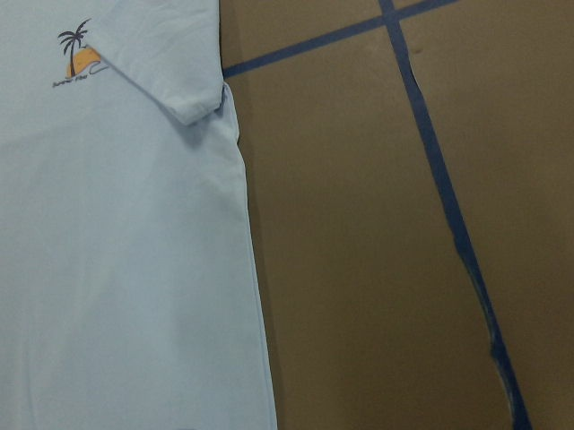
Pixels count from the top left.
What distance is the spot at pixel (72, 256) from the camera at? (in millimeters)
340mm from the camera.
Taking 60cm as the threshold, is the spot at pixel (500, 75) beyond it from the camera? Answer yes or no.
No.
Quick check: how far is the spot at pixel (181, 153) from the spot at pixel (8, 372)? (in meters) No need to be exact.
About 0.22m apart.
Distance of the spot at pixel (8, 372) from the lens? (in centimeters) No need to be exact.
Somewhere near 33cm.
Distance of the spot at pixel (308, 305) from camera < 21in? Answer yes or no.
Yes.
